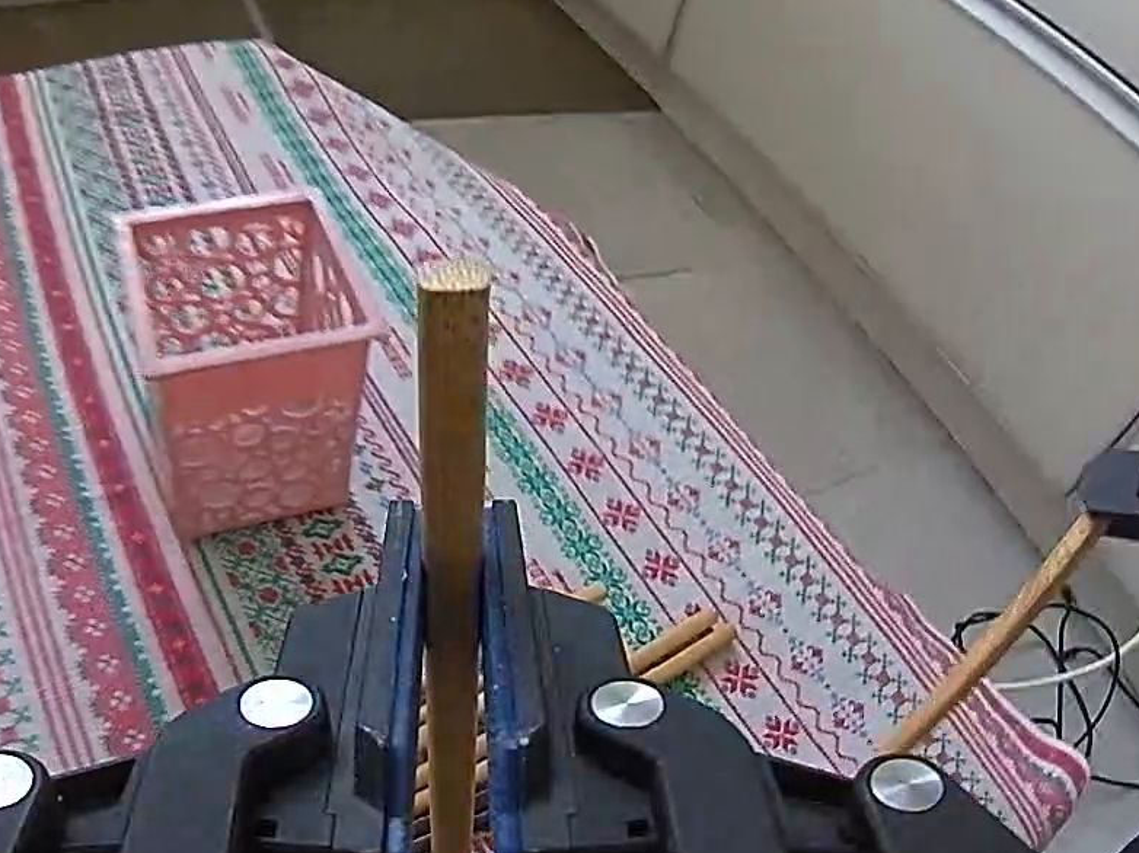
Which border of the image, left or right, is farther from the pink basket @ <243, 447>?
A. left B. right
B
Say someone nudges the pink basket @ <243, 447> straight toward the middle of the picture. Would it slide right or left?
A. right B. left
A
